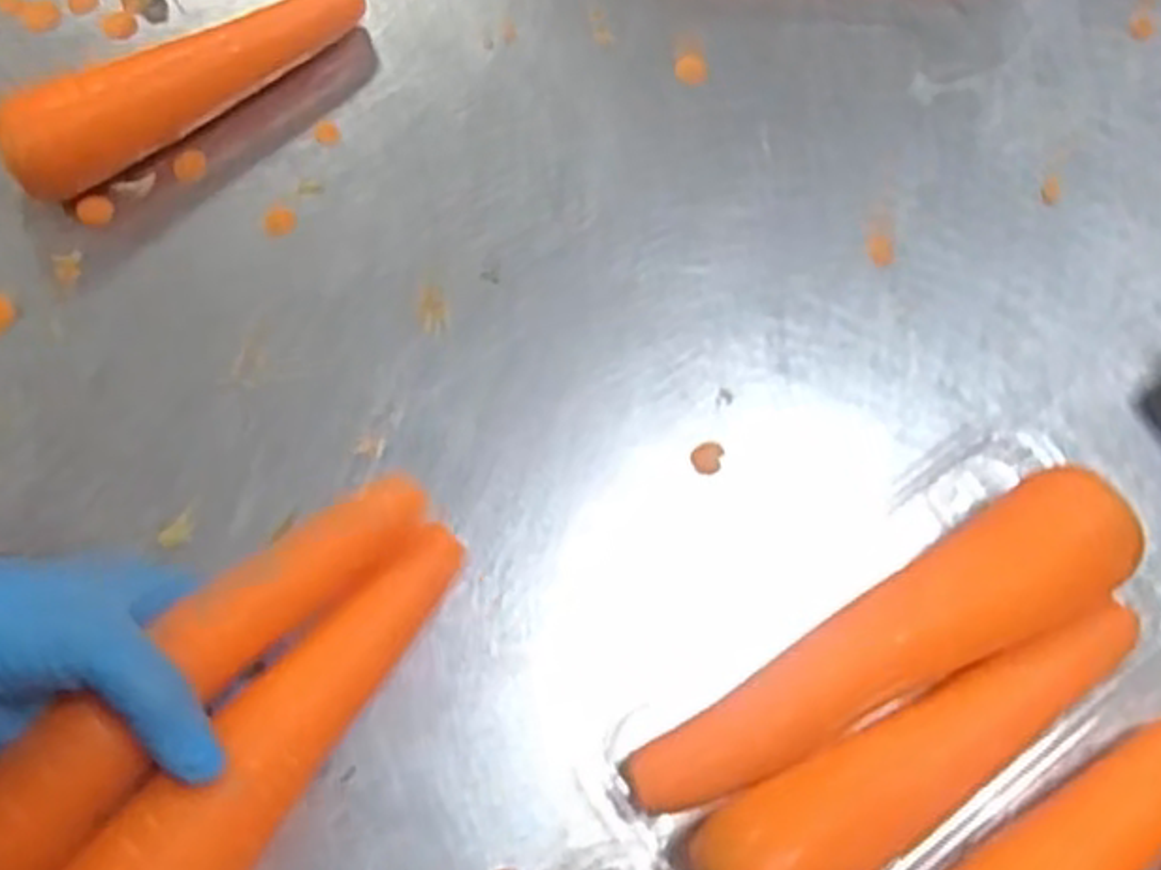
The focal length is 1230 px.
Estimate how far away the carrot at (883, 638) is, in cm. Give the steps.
Edges: (648, 814), (1124, 498)
Physical size ≈ 21.8 cm
Size in the image = √((1124 - 648)² + (814 - 498)²) = 571 px
Depth = focal length × physical size / size in the image = 1230 × 21.8 / 571 = 47.0 cm
